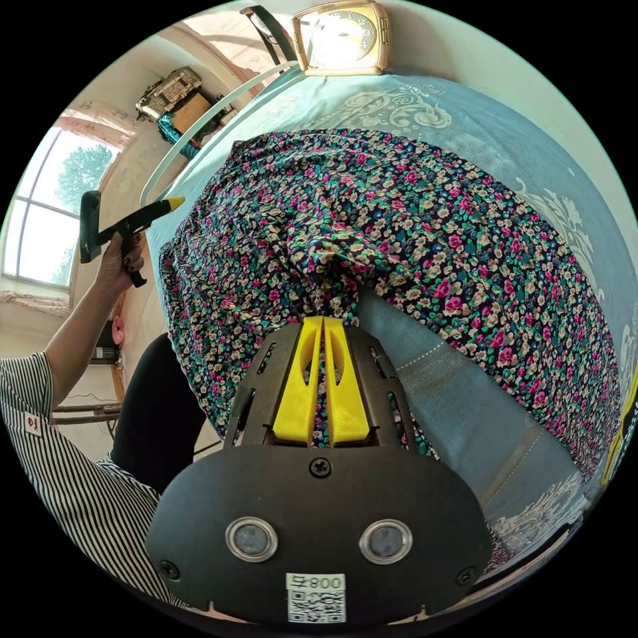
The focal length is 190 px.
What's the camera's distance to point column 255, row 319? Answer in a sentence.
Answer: The distance between the lens and point column 255, row 319 is 21 cm.
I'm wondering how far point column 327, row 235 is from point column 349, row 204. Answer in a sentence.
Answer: The distance separating point column 349, row 204 and point column 327, row 235 is roughly 6 cm.
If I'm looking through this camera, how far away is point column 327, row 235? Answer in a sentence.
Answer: The estimated depth of point column 327, row 235 from the camera is 17 cm.
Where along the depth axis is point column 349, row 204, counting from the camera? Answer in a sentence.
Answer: From the viewpoint of this photo, point column 349, row 204 is 19 cm away.
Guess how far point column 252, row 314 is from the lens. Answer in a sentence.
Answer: The distance from the camera to point column 252, row 314 comes out to 22 cm.
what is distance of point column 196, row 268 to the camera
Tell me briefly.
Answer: Point column 196, row 268 is at a depth of 28 cm.
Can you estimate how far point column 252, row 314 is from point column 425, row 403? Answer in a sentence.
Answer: The vector from point column 425, row 403 to point column 252, row 314 has a length of 21 cm.
